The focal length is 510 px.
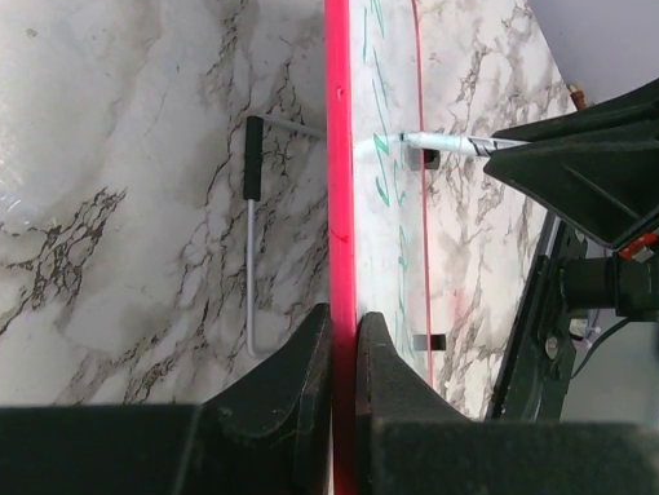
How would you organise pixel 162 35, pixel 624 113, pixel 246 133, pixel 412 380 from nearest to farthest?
pixel 412 380 < pixel 624 113 < pixel 162 35 < pixel 246 133

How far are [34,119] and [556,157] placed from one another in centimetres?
24.6

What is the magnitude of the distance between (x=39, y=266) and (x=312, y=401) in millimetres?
202

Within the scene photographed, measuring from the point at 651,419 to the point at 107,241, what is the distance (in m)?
0.943

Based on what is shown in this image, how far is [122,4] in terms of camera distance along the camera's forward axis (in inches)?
10.88

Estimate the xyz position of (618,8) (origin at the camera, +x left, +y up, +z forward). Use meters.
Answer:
(-0.370, 0.307, 0.626)

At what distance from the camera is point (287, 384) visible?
0.090m

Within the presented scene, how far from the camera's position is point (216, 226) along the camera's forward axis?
30.1 cm

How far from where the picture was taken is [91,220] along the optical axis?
0.255m

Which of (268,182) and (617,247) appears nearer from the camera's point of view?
(617,247)

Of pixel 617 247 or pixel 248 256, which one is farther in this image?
pixel 248 256

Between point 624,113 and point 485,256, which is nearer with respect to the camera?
point 624,113

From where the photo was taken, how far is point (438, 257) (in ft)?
1.472

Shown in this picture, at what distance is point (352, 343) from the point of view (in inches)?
4.50

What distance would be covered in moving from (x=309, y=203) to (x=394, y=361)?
256mm

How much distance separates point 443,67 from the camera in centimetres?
48.5

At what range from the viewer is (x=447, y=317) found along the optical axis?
45.0 centimetres

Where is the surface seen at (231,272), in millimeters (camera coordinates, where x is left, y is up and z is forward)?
(57, -15, 305)

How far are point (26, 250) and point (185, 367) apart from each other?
0.318ft

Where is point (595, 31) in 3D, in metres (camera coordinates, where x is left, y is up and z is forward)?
(-0.357, 0.291, 0.659)

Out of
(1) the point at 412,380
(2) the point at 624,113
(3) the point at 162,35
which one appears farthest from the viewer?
(3) the point at 162,35

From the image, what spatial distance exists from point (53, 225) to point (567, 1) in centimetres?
67.3

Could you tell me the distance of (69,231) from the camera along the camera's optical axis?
248 millimetres
